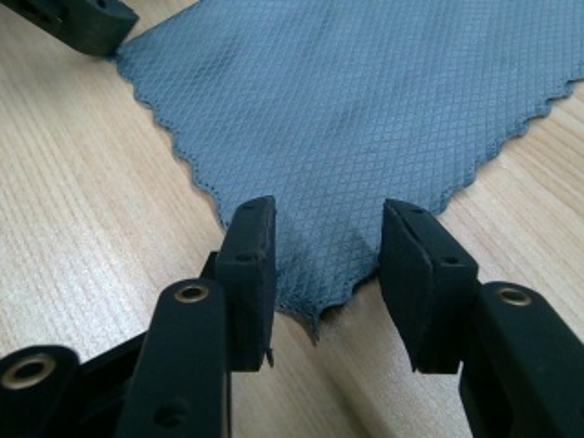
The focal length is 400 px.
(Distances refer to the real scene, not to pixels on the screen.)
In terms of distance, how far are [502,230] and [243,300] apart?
0.285ft

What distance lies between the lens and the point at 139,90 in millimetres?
140

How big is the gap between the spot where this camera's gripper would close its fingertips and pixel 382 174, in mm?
28

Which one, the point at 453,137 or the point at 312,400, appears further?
the point at 453,137

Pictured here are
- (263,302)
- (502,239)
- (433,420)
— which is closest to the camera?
(263,302)

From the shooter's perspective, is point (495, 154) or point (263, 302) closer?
point (263, 302)

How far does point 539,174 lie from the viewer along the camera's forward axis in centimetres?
12.6

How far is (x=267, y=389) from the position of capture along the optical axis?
0.098 m

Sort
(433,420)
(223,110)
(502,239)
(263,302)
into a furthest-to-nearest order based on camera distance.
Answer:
(223,110) → (502,239) → (433,420) → (263,302)

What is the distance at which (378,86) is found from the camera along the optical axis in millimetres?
141

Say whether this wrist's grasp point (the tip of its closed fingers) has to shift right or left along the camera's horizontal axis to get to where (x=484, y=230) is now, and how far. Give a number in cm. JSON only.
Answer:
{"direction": "right", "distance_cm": 4.7}

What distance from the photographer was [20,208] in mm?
119

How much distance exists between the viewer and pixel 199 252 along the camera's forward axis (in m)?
0.113

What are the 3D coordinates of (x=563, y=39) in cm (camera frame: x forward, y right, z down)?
(15.3, 10.6, -7.1)

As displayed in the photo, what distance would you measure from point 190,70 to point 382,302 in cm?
10.5

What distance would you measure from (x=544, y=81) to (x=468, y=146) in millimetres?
45

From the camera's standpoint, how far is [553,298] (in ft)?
0.355

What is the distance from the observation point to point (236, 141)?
0.428 feet

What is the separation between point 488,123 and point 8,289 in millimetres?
156

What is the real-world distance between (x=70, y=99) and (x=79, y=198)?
4.1cm

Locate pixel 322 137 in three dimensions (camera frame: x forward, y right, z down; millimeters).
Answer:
(131, 10, -27)

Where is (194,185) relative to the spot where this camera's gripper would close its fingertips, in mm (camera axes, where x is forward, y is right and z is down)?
(11, -40, -17)

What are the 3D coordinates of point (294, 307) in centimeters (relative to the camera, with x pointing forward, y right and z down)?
(10.6, 0.1, 2.4)

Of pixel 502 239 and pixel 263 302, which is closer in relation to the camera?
pixel 263 302

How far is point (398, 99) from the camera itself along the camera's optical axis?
0.139 m

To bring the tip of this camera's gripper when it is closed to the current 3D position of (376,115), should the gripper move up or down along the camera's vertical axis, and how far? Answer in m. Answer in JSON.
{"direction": "up", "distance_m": 0.042}
